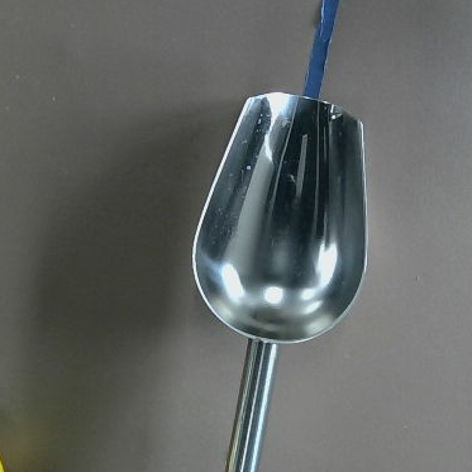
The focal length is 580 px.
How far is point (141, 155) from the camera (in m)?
0.369
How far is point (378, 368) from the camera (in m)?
0.377
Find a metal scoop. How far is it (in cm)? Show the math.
Pixel: (281, 234)
Opposite edges: (195, 278), (334, 324)
Span in the image = √((334 - 195)² + (324 - 278)²) = 146 px
True span ≈ 8.2 cm
Depth = focal length · true span / span in the image = 580 · 8.2 / 146 = 32.6 cm
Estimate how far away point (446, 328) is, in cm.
37.5
